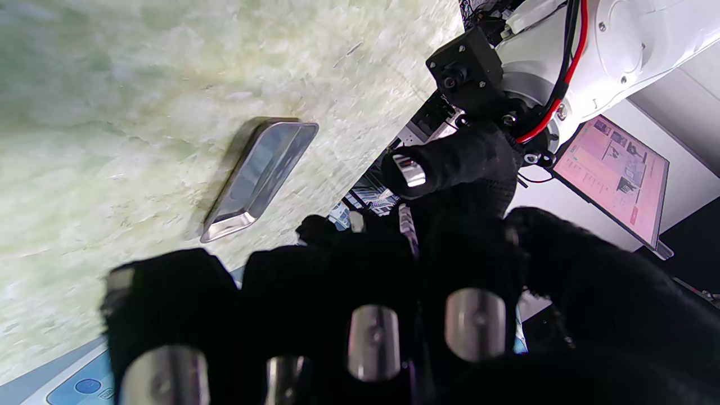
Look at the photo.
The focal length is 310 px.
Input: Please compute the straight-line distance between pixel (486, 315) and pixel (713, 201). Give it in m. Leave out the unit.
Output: 4.578
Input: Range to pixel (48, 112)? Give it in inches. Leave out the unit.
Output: 7.4
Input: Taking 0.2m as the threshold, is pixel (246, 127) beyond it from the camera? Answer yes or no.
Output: yes
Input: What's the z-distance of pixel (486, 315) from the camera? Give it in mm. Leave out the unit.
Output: 76
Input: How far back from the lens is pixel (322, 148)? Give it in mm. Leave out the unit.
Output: 567
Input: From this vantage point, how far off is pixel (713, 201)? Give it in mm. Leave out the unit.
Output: 2996
